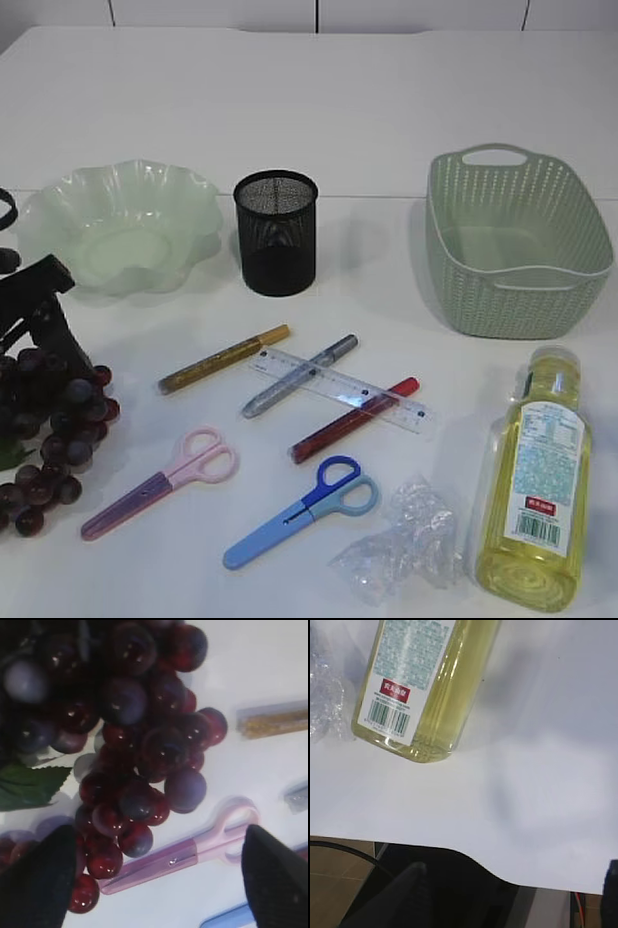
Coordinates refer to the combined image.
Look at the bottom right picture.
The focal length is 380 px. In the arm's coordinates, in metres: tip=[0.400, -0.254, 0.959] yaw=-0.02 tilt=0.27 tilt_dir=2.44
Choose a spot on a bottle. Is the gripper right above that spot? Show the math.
Bottle: at (427, 675)
Going straight down, the gripper lands at: (557, 768)
Gap right in the picture ≈ -0.074 m
Gap up in the picture ≈ 0.065 m
Picture right, in the arm's axes = (cos(yaw), sin(yaw)) = (cos(-0.02), sin(-0.02)) = (1.000, -0.020)
Picture up, in the arm's axes = (-sin(yaw), cos(yaw)) = (0.020, 1.000)
Move = gap right * picture right + gap up * picture up = -0.074 * (1.000, -0.020) + 0.065 * (0.020, 1.000) = (-0.073, 0.066) m
New position = tip + move = (0.400, -0.254) + (-0.073, 0.066) = (0.327, -0.188) m
Distance to move = sqrt((-0.073)^2 + 0.066^2) = 0.098 m
Lined up (within 0.02 m)? 0.098 >= 0.02, so no
